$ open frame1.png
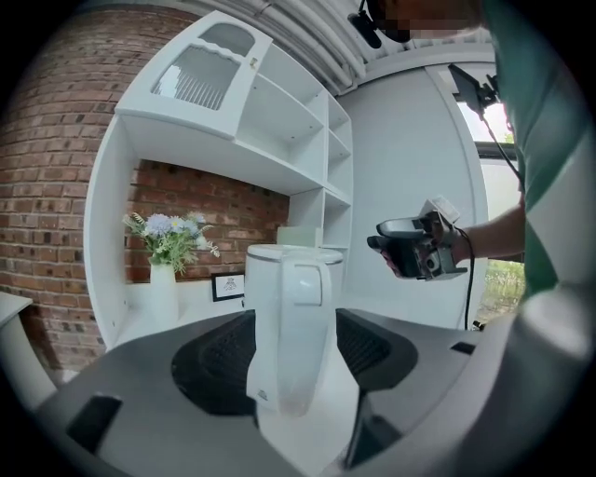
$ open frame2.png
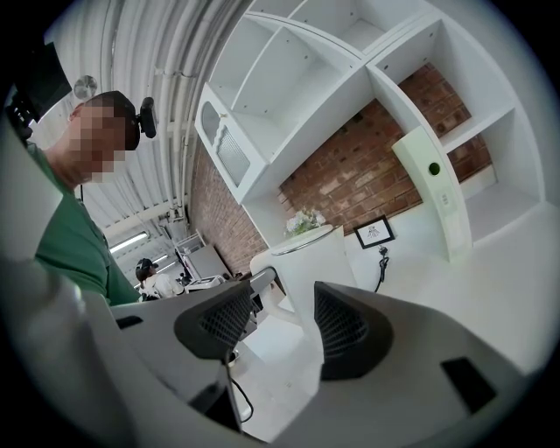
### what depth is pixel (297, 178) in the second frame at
I'd estimate 760 millimetres.

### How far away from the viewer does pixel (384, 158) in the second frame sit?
About 450 millimetres from the camera.

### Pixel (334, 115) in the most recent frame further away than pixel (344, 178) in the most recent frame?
No.

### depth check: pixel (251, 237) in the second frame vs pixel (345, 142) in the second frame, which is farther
Probably pixel (251, 237) in the second frame.

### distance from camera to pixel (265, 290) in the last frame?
Pixel (265, 290) in the last frame sits about 257 millimetres away.

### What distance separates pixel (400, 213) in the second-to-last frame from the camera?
It's about 855 millimetres away.

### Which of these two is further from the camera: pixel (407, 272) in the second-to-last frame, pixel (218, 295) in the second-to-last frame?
My answer is pixel (218, 295) in the second-to-last frame.

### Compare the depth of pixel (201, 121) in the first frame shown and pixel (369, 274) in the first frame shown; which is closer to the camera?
Pixel (201, 121) in the first frame shown, I think.

